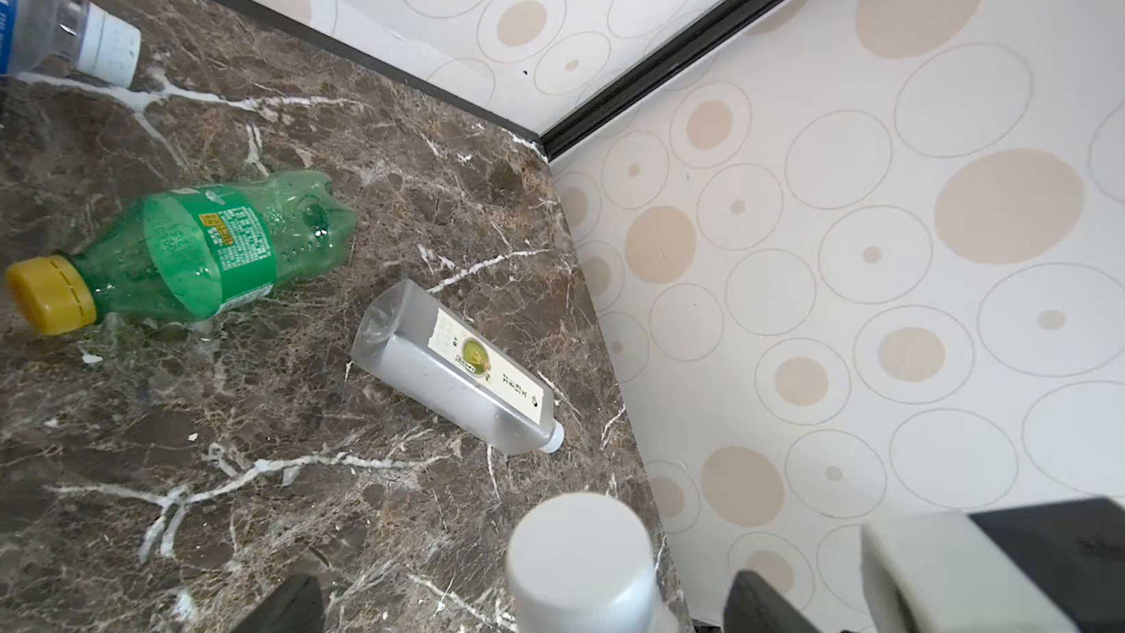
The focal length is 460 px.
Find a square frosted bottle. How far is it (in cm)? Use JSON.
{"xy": [452, 367], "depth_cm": 32.6}
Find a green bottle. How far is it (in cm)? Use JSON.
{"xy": [202, 247], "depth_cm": 22.0}
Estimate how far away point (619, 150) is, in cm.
69.0
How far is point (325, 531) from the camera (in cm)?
28.3
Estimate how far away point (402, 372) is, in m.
0.321
